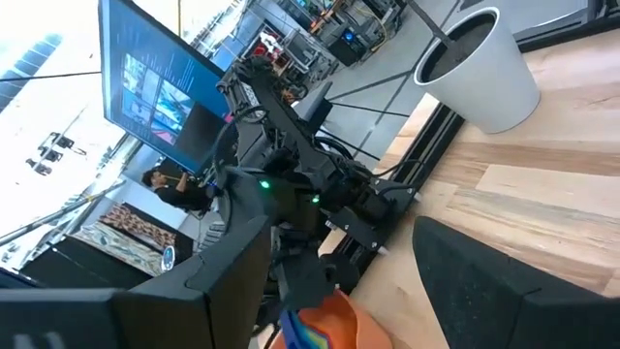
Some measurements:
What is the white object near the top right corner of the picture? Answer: It is a white plant pot.
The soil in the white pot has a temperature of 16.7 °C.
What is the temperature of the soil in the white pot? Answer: 16.7 °C
Give the depth of point (499, 47) relative to the camera. Answer in cm. A rough figure will do. Don't use digits. Answer: Thirty-nine centimetres.
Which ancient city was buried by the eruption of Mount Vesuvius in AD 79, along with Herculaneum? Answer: Pompeii
The point @ (334, 315) — depth in cm? A rough figure will do. Don't use digits. Answer: Forty-three centimetres.
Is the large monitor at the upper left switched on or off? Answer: The monitor is switched on.
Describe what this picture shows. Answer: A tilted view from between two black gripper fingers shows a wooden table with a white pot and an orange container, a black robot arm, and a large monitor and a person in a busy workspace behind.
